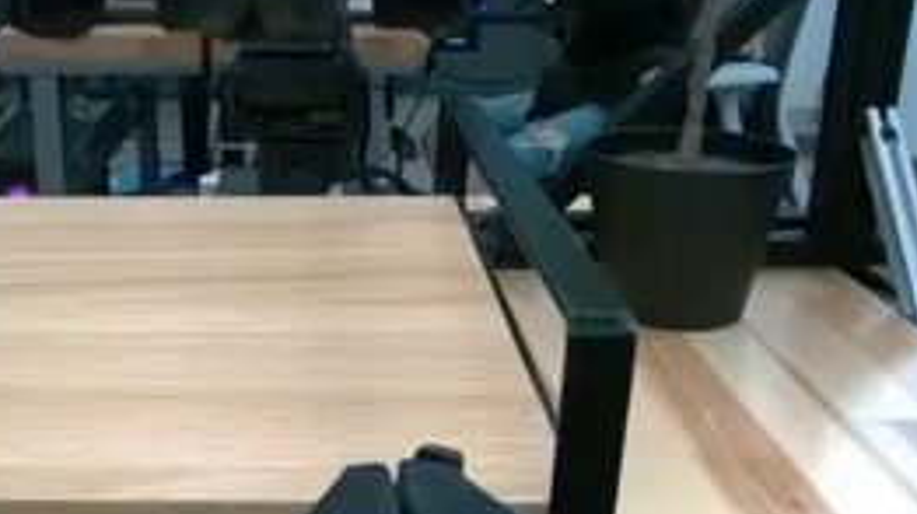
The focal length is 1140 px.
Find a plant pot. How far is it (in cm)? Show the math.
Location: (684, 211)
Edge pixels: (682, 330), (689, 162)
Apparent size = √((689 − 682)² + (330 − 162)²) = 168 px
Real size ≈ 9.8 cm
Distance from the camera = focal length × real size / apparent size = 1140 × 9.8 / 168 = 66.5 cm
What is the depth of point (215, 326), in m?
0.261
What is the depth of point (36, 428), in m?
0.218
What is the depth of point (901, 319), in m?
0.665
